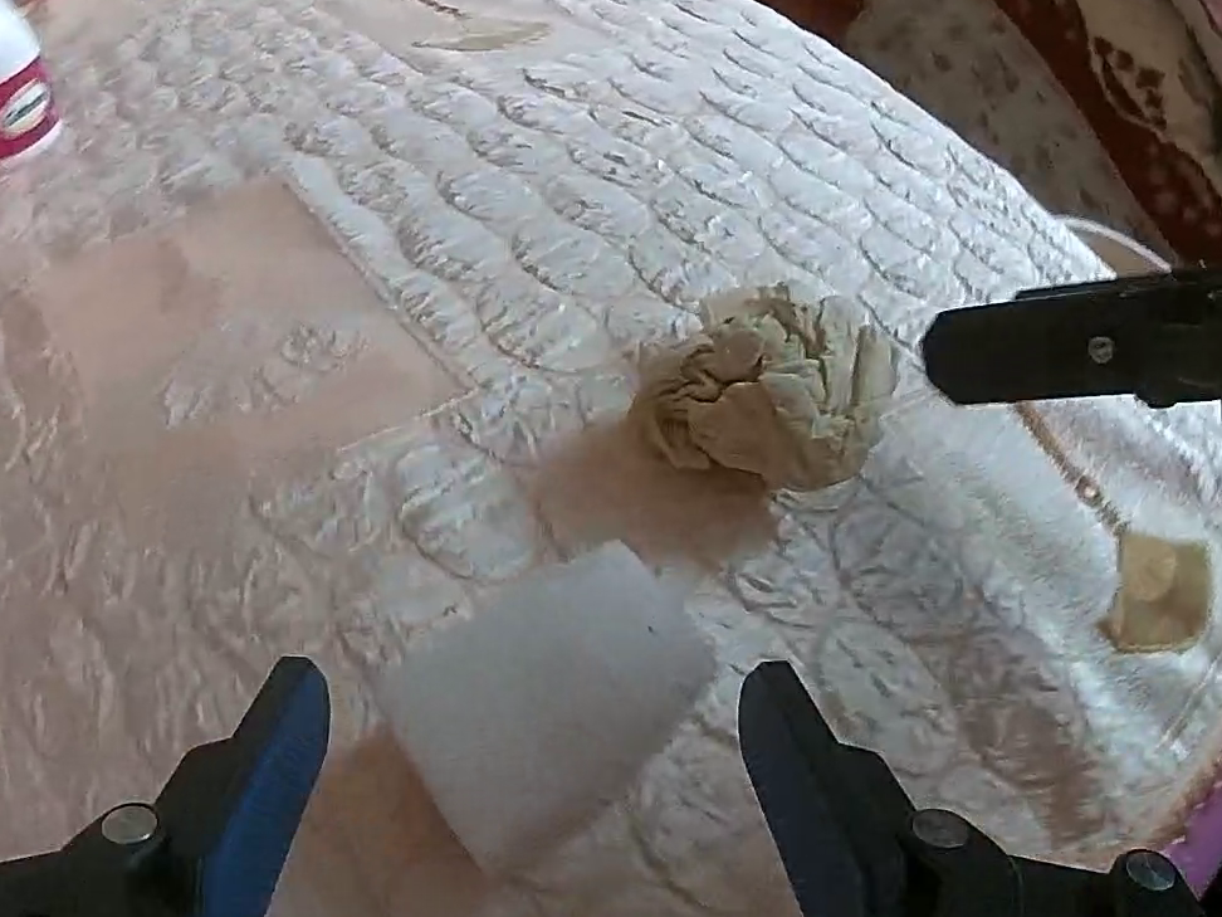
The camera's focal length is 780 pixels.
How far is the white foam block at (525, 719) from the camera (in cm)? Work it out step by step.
Actual size ≈ 5.8 cm
Opposite edges: (423, 787), (689, 612)
Size in pixels = √((689 − 423)² + (787 − 612)²) = 318 px
Distance from the camera = focal length × actual size ÷ size in pixels = 780 × 5.8 ÷ 318 = 14.2 cm
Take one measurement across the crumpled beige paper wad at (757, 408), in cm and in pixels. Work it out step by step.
Actual size ≈ 4.8 cm
Opposite edges: (743, 476), (785, 286)
Size in pixels = √((785 − 743)² + (476 − 286)²) = 195 px
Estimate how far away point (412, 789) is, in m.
0.152
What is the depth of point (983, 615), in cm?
17.8
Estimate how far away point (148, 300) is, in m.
0.228
